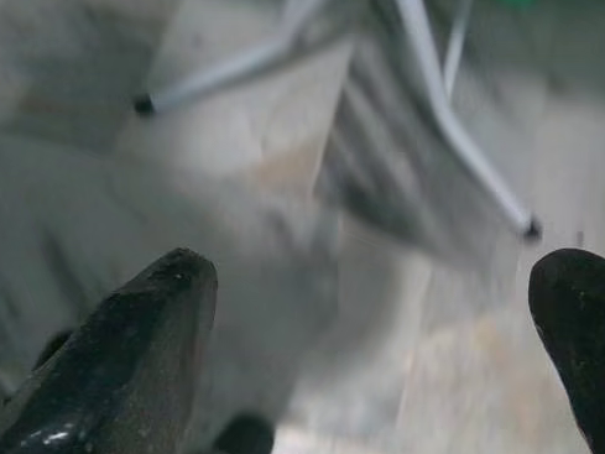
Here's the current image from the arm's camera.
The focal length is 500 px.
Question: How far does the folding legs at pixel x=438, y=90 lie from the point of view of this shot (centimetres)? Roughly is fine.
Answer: 59cm

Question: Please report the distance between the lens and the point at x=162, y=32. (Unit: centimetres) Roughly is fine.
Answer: 85cm

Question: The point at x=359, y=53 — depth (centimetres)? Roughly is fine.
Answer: 80cm

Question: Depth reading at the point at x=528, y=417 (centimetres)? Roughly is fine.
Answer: 64cm

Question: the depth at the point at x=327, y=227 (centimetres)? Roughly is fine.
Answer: 71cm

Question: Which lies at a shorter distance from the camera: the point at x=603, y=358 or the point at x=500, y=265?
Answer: The point at x=603, y=358

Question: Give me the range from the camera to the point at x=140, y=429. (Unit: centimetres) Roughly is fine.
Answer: 7cm

